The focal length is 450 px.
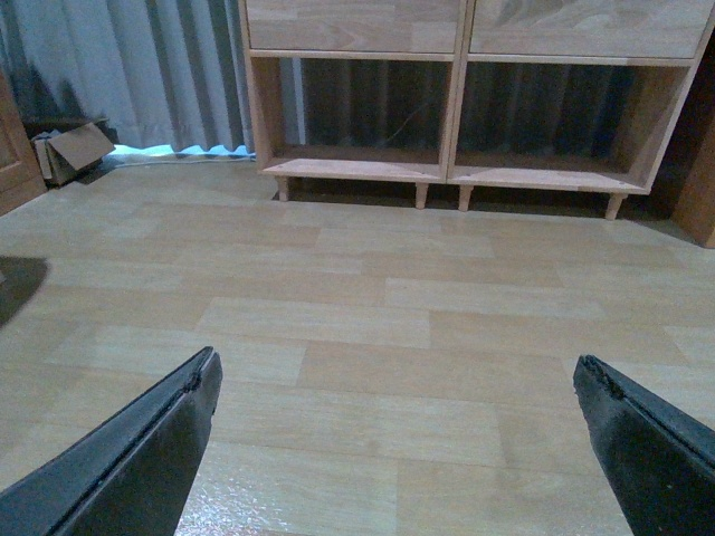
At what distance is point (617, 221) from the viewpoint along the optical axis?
1.37 metres

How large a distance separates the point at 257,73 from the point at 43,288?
31.64 inches

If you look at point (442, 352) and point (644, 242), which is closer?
point (442, 352)

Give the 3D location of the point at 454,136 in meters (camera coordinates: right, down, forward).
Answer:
(0.289, -0.408, 1.324)

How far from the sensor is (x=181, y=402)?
3.21 inches

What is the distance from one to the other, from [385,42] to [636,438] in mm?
1270

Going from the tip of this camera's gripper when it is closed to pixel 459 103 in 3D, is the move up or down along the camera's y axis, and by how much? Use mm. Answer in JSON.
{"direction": "up", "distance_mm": 506}

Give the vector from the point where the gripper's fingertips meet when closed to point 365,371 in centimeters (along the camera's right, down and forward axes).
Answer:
(0.7, 15.7, 71.6)

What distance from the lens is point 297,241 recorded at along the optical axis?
122.9cm

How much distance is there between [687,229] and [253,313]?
1270 millimetres

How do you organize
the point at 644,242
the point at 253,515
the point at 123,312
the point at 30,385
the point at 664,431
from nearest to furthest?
the point at 664,431 < the point at 253,515 < the point at 30,385 < the point at 123,312 < the point at 644,242

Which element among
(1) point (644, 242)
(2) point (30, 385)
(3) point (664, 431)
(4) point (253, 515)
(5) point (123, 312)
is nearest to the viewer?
(3) point (664, 431)

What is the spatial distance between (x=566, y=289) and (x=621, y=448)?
3.474 ft

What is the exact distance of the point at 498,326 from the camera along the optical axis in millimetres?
928

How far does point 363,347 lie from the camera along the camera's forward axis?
0.87 meters

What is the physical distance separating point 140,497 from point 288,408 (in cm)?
70.2

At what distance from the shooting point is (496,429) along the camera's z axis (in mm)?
712

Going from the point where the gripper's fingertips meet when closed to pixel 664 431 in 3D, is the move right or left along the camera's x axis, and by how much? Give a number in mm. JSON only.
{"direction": "right", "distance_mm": 44}

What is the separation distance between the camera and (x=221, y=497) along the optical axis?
611 mm

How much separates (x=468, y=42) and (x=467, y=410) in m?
0.94

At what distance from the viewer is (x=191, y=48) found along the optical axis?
159.7 cm

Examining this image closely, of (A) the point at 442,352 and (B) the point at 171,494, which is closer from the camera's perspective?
(B) the point at 171,494

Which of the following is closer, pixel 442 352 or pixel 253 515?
pixel 253 515

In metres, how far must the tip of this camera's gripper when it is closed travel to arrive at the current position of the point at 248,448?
0.65

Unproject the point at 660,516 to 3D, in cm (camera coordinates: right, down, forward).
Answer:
(5.3, 4.2, 7.7)

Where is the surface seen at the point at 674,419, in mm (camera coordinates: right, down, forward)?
(55, 25, 77)

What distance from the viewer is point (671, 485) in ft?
0.24
